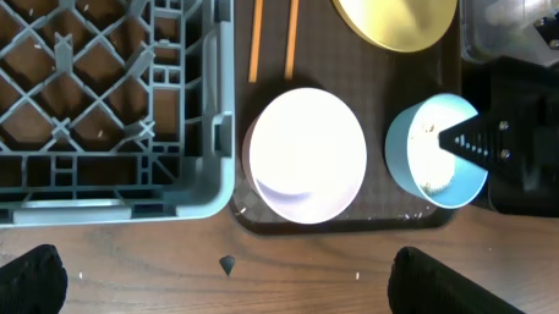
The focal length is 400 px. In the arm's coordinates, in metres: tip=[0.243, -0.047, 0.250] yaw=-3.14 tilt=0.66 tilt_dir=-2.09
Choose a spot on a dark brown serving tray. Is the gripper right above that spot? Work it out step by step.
Dark brown serving tray: pixel (383, 80)
Going straight down, the gripper lands at: (123, 207)
Offset right in the picture ≈ 0.293 m
Offset up in the picture ≈ 0.127 m
Picture right, in the arm's axes = (cos(yaw), sin(yaw)) = (cos(-3.14), sin(-3.14)) = (-1.000, -0.002)
Picture up, in the arm's axes = (-sin(yaw), cos(yaw)) = (0.002, -1.000)
Move = offset right * picture right + offset up * picture up = 0.293 * (-1.000, -0.002) + 0.127 * (0.002, -1.000) = (-0.293, -0.128) m
Target = tip + move = (0.243, -0.047) + (-0.293, -0.128) = (-0.050, -0.175) m
Distance to move = sqrt((-0.293)^2 + (-0.128)^2) = 0.320 m
Lined up (within 0.02 m)? 0.320 >= 0.02, so no
